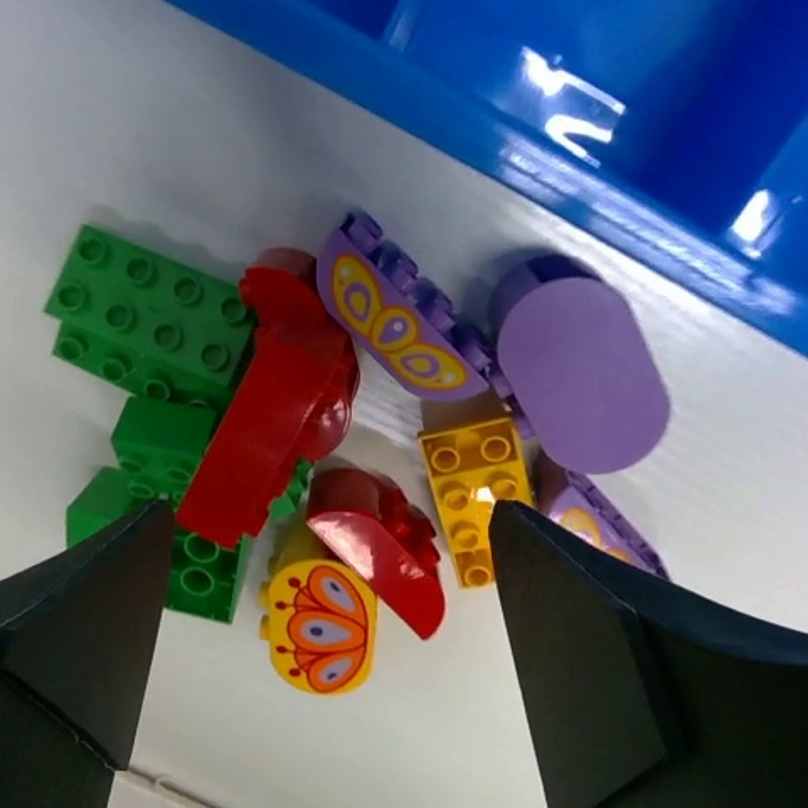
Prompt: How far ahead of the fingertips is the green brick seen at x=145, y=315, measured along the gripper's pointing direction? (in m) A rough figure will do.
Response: Close to 0.08 m.

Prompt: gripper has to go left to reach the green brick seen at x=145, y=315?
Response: Yes.

